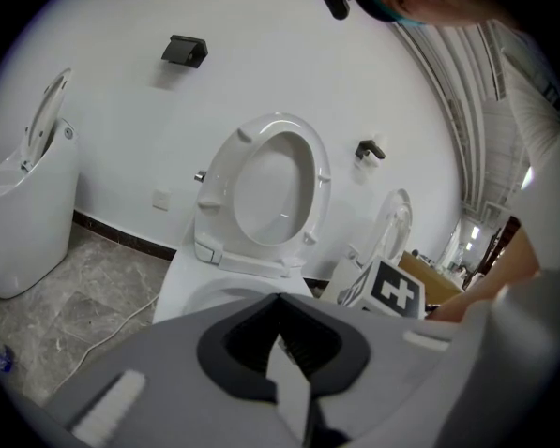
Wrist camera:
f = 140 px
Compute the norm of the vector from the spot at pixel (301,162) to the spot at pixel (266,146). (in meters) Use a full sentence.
The actual distance between the spot at pixel (301,162) and the spot at pixel (266,146) is close to 0.114 m.

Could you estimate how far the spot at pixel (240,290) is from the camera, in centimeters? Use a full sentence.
From the viewpoint of this photo, the spot at pixel (240,290) is 35.1 cm away.

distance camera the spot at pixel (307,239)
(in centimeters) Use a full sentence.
From the lens, the spot at pixel (307,239) is about 41.9 cm away.

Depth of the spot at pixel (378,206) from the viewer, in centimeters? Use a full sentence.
Measured from the camera, the spot at pixel (378,206) is 97.9 cm away.

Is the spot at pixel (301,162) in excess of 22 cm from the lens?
Yes

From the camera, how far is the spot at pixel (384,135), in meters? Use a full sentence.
Relative to the camera, the spot at pixel (384,135) sits at a depth of 0.775 m.

